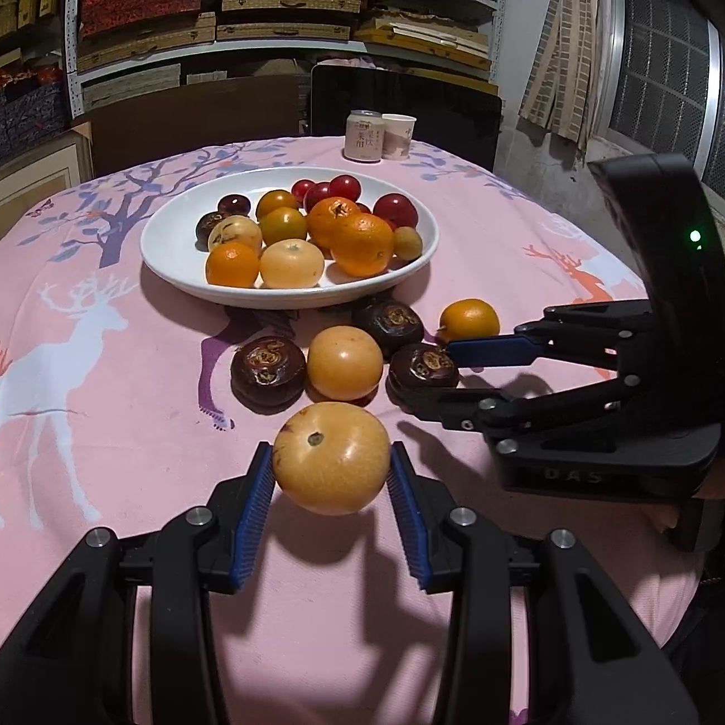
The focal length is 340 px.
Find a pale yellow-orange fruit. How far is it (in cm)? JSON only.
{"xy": [331, 468], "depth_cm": 10.1}
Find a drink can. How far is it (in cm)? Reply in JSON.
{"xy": [363, 136], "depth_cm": 47.2}
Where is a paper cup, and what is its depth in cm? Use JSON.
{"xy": [397, 136], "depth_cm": 49.8}
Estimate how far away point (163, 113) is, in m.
0.90
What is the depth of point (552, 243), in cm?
36.5
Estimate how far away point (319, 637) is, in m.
0.11
